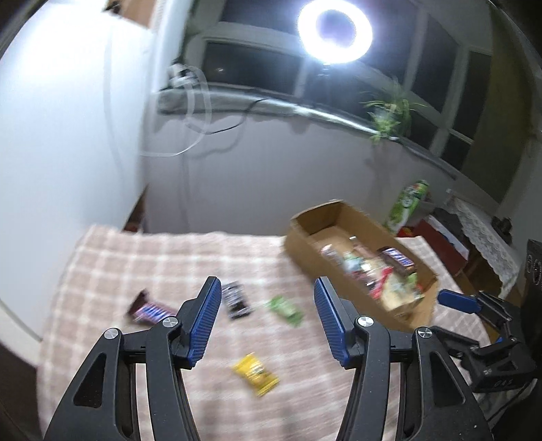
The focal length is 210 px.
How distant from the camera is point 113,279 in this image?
0.723ft

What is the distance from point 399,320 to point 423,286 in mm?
167

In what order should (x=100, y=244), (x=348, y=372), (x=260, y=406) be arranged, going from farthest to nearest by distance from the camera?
(x=100, y=244)
(x=348, y=372)
(x=260, y=406)

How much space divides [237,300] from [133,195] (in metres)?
0.485

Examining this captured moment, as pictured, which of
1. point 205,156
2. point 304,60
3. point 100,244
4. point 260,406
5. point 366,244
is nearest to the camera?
point 260,406

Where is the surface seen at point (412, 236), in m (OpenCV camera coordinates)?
(0.654, 0.071, 0.816)

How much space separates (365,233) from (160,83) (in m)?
0.752

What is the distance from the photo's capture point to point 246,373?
0.175 meters

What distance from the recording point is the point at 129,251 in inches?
10.38

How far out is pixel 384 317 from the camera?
21.6 cm

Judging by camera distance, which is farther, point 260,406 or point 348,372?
point 348,372

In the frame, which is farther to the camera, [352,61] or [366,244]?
[352,61]

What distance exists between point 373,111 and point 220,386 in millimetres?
972

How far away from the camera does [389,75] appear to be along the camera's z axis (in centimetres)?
118.1

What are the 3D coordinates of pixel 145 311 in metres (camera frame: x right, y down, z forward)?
(-0.142, 0.102, 0.192)

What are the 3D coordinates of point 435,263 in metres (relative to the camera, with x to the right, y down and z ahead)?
(0.431, 0.107, 0.419)

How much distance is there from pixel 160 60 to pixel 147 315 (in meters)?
0.700

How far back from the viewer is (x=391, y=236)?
0.351 m

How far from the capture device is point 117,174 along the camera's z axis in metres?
0.394

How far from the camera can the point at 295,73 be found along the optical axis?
116.0 cm

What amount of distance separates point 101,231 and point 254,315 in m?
0.279

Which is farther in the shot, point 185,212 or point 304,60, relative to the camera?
point 304,60

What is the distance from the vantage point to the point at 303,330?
0.239m
